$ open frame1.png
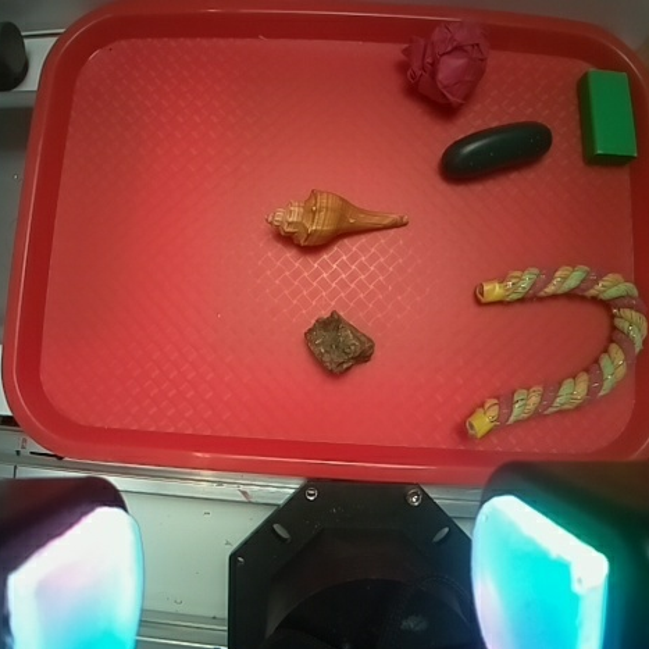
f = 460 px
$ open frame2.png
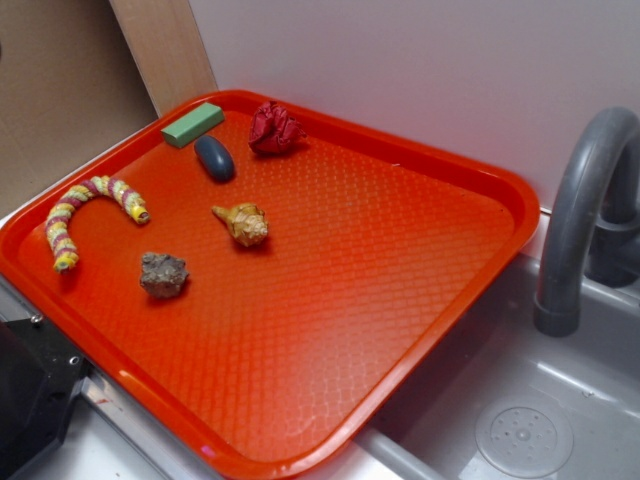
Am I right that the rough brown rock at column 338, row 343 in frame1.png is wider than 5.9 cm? No
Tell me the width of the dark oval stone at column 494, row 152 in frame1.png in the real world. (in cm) 2.7
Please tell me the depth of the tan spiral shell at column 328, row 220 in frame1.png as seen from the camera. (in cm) 26.5
